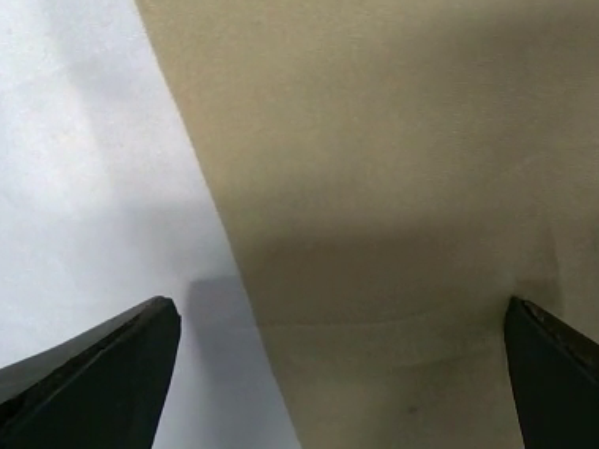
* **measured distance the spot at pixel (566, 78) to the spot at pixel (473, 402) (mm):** 81
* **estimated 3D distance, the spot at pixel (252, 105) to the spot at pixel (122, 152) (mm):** 34
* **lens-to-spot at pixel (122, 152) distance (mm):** 150
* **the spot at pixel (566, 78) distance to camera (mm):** 123
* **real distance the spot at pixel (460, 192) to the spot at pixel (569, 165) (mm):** 24
